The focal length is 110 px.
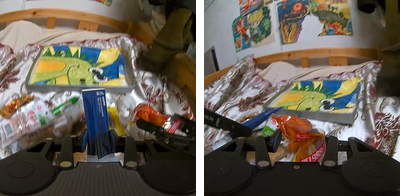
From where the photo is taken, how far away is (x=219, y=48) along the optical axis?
41.03 inches

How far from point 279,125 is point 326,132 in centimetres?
19.1

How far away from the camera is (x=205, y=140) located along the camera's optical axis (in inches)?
11.34

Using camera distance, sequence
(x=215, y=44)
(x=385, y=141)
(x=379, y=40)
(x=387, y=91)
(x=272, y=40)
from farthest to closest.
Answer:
(x=215, y=44)
(x=272, y=40)
(x=379, y=40)
(x=387, y=91)
(x=385, y=141)

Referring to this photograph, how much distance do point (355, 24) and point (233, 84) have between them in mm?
873

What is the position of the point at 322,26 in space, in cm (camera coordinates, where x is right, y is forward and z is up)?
(14.6, 64.7, 48.6)

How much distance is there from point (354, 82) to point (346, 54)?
0.279 meters

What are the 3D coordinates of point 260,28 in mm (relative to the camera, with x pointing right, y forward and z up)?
(-346, 780, 603)

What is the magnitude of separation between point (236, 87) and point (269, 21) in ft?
1.914

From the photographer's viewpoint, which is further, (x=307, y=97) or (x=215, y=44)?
(x=215, y=44)

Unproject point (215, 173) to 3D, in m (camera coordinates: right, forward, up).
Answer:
(-0.043, 0.034, -0.037)

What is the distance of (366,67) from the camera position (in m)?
0.454

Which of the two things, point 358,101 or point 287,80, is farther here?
point 287,80

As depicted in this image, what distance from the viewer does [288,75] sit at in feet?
2.306

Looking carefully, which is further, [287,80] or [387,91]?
[287,80]

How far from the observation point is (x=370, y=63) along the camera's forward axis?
18.74 inches

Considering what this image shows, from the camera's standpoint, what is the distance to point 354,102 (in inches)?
13.72

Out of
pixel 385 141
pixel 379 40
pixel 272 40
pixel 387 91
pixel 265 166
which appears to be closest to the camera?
pixel 265 166

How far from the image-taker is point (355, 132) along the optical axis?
27.3 centimetres

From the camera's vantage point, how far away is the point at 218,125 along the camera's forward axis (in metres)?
0.109

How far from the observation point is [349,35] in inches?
24.30

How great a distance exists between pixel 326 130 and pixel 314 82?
1.056 feet

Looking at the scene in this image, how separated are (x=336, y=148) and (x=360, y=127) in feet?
0.847
